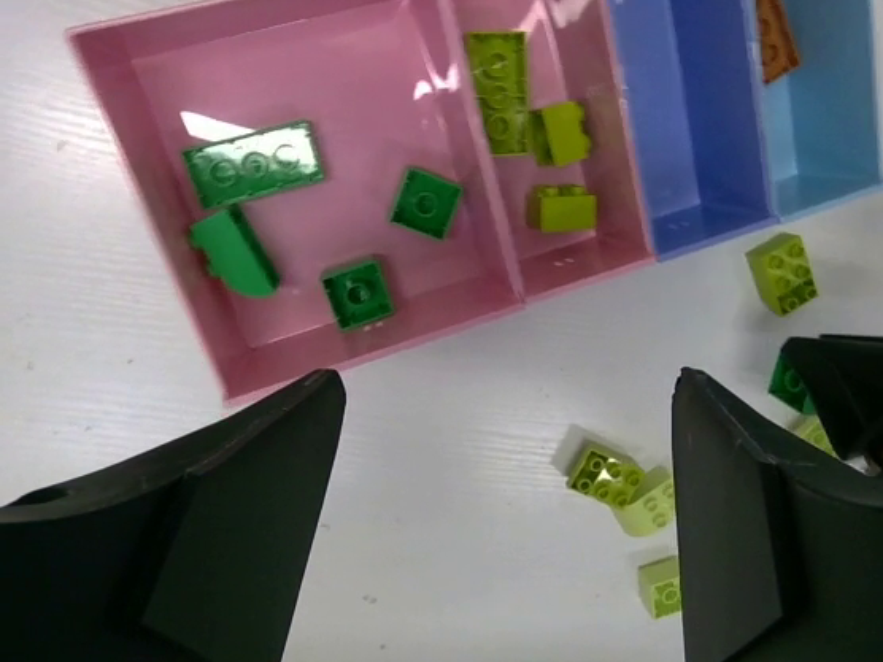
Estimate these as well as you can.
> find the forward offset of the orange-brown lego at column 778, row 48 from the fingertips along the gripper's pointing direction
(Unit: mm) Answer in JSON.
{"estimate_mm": 283}
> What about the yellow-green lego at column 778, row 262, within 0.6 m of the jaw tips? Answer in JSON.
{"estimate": true}
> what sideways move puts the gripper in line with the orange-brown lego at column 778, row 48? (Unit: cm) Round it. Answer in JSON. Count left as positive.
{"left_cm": -17}
